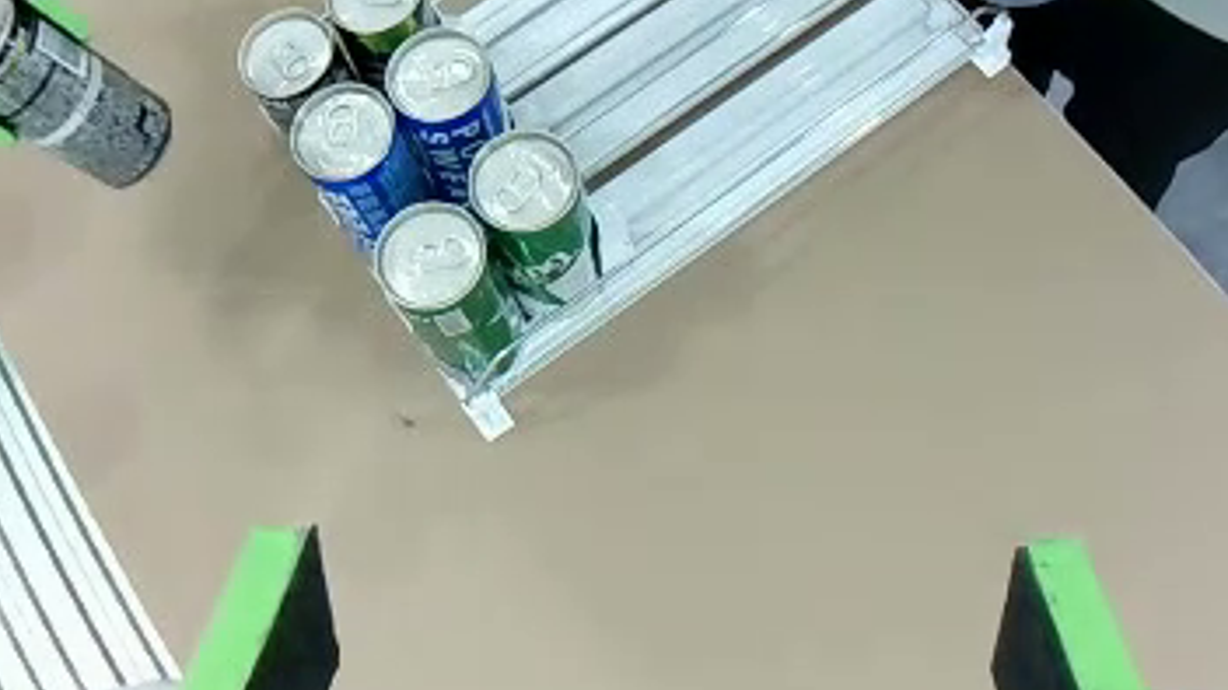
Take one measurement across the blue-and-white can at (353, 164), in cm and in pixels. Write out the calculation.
True size ~ 4.5 cm
Edge pixels: (320, 186), (399, 135)
Size in pixels = sqrt((399 - 320)**2 + (186 - 135)**2) = 94 px
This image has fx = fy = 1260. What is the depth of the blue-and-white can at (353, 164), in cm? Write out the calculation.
Distance from the camera = focal length * true size / size in pixels = 1260 * 4.5 / 94 = 60.3 cm
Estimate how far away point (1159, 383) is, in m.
0.658
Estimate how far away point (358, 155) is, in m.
0.581
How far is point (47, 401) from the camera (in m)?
0.691
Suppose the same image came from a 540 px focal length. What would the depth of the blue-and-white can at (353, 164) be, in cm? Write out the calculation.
Distance from the camera = focal length * true size / size in pixels = 540 * 4.5 / 94 = 25.9 cm
